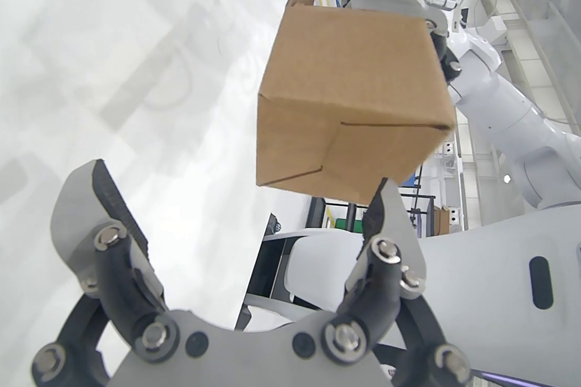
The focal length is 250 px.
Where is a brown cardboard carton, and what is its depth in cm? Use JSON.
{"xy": [354, 102], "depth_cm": 9.8}
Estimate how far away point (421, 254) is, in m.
0.084
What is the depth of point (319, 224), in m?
2.614
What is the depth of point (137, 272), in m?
0.075
